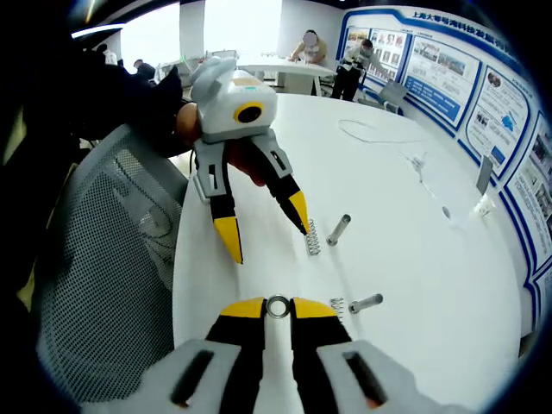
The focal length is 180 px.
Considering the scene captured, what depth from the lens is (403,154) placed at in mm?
462

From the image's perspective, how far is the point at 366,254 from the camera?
24.8cm

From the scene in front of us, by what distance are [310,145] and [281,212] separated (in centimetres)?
21.9

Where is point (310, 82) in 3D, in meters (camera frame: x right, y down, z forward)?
(0.527, -2.161, 2.410)

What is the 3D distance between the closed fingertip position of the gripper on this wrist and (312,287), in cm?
10.1

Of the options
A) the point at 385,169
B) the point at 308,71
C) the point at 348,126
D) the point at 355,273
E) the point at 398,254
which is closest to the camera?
the point at 355,273

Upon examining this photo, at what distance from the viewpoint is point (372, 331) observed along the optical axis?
0.176m

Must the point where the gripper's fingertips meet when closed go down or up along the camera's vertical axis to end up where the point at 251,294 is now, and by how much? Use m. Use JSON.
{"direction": "down", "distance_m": 0.037}

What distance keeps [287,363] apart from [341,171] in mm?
354

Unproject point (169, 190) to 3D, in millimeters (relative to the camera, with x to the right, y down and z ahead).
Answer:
(-195, -41, 280)

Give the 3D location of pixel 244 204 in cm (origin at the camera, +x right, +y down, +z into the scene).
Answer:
(-5.5, -1.3, 28.4)

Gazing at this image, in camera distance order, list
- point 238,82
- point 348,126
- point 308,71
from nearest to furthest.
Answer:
1. point 238,82
2. point 348,126
3. point 308,71

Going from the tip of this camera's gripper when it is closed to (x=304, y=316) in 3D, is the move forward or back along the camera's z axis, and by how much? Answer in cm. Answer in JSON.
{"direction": "back", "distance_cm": 4.1}

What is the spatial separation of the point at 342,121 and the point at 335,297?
0.564 m

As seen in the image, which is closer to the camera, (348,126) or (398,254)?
(398,254)

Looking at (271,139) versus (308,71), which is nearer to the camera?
(271,139)

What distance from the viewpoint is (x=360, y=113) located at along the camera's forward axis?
0.636 meters

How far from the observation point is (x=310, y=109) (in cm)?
57.4

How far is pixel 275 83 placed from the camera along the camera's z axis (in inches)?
128.70

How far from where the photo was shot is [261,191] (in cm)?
30.5

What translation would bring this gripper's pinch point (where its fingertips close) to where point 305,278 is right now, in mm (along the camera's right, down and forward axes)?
(30, 22, 95)

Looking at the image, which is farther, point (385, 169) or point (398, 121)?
point (398, 121)

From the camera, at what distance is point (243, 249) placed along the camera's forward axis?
0.238 metres

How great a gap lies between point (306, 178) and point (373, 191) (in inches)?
5.57

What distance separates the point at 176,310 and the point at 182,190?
211 millimetres

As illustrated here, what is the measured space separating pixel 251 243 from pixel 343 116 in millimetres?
585

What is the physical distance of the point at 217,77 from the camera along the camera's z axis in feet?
0.391
